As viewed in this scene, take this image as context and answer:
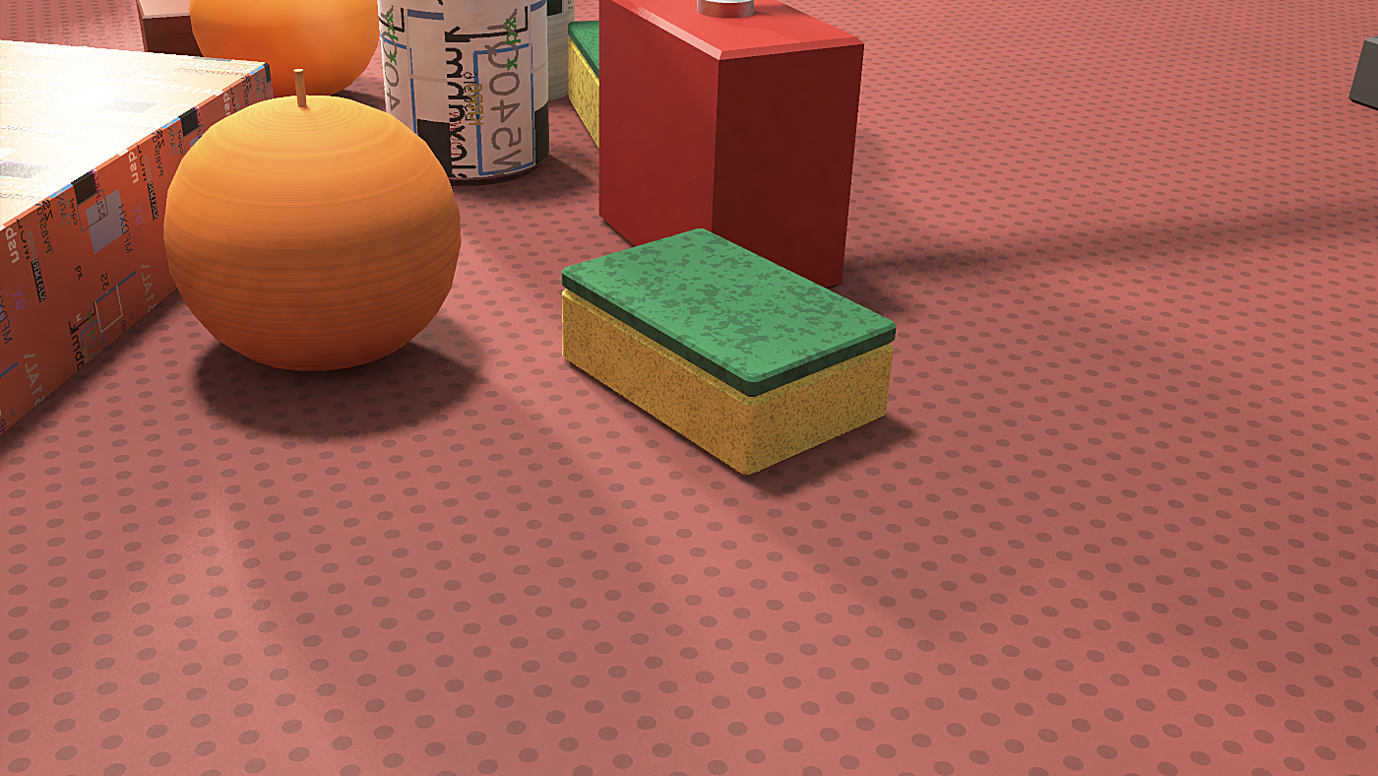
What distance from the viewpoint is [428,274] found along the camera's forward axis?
387mm

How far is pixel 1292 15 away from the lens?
0.846 m

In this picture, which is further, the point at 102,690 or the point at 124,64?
the point at 124,64

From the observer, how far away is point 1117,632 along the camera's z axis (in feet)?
1.031

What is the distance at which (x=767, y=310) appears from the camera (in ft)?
1.263

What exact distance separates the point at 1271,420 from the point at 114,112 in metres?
0.376

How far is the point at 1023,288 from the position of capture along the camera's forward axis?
0.479 metres

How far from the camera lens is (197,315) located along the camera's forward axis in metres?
0.386

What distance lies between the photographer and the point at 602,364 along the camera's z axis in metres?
0.402

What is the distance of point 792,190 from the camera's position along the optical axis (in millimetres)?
445

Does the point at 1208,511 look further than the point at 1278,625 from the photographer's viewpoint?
Yes

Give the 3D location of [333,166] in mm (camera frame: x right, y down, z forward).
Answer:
(-96, -59, 367)

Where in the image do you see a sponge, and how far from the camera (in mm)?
(727, 347), 365 mm

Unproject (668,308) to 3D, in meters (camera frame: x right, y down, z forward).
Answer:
(-0.006, -0.022, 0.384)

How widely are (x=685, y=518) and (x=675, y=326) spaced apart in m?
0.057

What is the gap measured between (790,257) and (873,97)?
0.242 m

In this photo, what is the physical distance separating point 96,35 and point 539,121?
1.029 feet

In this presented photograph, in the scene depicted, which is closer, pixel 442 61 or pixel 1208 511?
pixel 1208 511
